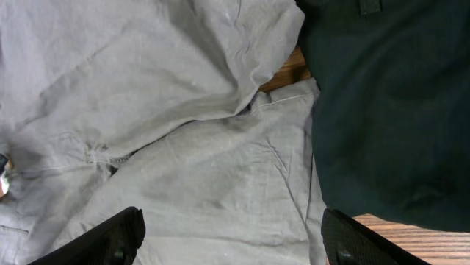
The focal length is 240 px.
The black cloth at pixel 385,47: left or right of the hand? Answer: right
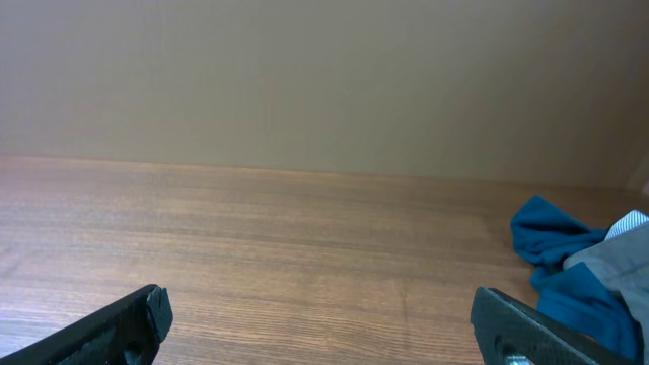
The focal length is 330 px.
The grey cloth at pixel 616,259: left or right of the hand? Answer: right
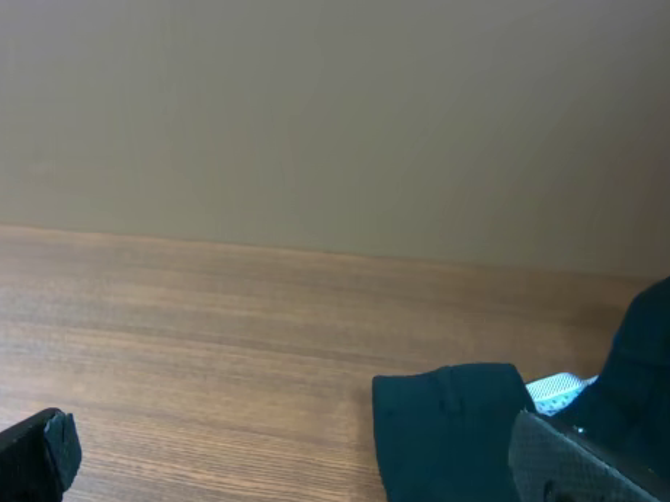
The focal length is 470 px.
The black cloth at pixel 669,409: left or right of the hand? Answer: right
